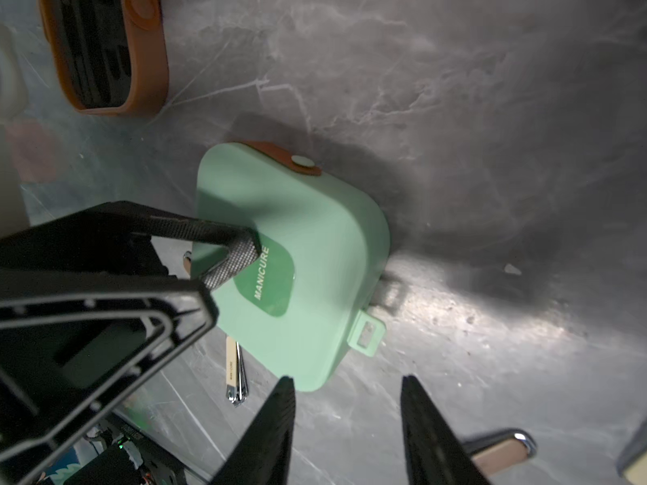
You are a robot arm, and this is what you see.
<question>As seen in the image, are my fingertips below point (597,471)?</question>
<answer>No.</answer>
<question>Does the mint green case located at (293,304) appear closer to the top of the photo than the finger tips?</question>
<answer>Yes.</answer>
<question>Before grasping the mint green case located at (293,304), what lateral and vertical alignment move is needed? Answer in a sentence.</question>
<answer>Jog 19 mm to the left and 5 mm up.</answer>
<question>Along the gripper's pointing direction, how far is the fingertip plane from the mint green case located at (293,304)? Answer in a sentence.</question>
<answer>That'd be 39 mm.</answer>
